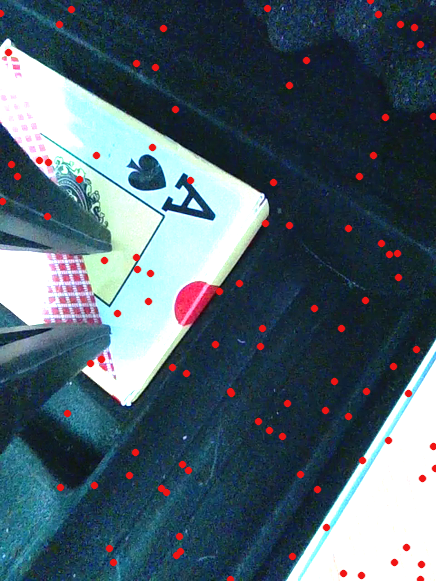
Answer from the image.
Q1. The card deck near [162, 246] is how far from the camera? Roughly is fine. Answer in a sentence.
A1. The estimated depth of the card deck near [162, 246] from the camera is 9 centimetres.

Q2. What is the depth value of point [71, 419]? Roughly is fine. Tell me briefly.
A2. From the lens, point [71, 419] is about 10 centimetres away.

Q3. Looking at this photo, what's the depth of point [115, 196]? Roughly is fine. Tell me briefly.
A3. The picture puts point [115, 196] at a depth of 9 centimetres.

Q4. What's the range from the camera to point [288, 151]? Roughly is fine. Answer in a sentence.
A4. Relative to the camera, point [288, 151] sits at a depth of 10 centimetres.

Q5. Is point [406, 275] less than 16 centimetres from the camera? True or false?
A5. True

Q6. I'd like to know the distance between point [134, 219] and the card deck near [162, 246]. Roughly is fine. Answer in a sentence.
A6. A straight line from point [134, 219] to the card deck near [162, 246] would be 1 centimetre long.

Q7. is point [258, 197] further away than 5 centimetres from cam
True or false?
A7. True

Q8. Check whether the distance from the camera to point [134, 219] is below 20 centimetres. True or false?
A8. True

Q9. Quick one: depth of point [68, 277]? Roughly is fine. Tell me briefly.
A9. Point [68, 277] lies at roughly 9 centimetres from the camera.

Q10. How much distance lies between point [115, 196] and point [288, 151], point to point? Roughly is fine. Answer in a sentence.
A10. The real-world distance between point [115, 196] and point [288, 151] is approximately 5 centimetres.

